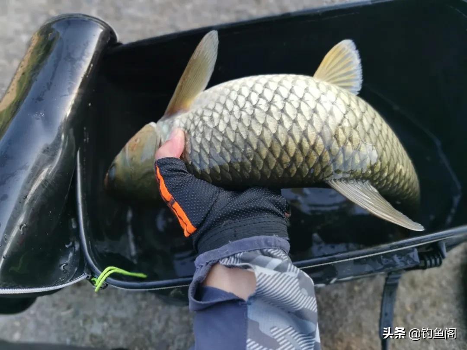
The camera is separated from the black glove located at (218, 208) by 511 millimeters.
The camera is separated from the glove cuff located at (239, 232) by 490 millimeters.
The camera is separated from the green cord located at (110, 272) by 525 millimeters.
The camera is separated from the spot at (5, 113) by 544 millimeters.
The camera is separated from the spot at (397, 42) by 660 millimeters.
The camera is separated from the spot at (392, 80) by 704 millimeters.
